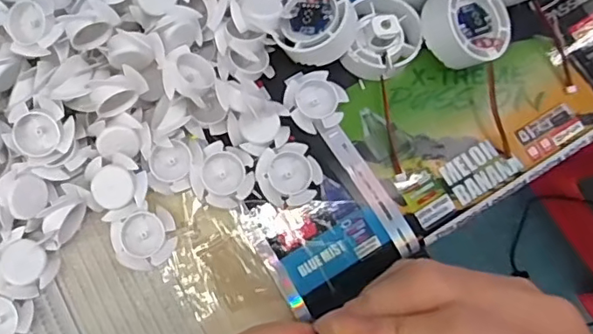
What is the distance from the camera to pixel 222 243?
0.345 m

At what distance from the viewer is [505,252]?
1133mm

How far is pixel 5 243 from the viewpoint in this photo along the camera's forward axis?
31.5 centimetres

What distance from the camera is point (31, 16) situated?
313 millimetres

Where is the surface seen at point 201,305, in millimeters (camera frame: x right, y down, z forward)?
(-61, 85, 338)

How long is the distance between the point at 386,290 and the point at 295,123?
0.545ft

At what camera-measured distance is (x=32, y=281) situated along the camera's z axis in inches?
12.18

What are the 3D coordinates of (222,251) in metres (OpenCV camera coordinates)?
(-0.049, 0.053, 0.344)

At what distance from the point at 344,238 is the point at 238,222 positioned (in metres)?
0.067

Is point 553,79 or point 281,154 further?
point 553,79

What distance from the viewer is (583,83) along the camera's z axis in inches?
15.36

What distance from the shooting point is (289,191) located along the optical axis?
35.0 cm

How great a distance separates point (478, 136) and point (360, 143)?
0.084 meters

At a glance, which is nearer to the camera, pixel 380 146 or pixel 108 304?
pixel 108 304

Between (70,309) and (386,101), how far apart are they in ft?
0.801

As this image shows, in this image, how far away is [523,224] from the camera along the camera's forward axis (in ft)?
3.696

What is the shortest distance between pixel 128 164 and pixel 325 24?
15.5cm

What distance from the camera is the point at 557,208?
3.388 feet

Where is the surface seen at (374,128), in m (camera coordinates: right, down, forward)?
(0.049, -0.027, 0.370)

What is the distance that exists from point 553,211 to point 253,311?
847 mm

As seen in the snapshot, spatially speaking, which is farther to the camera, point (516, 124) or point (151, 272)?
point (516, 124)
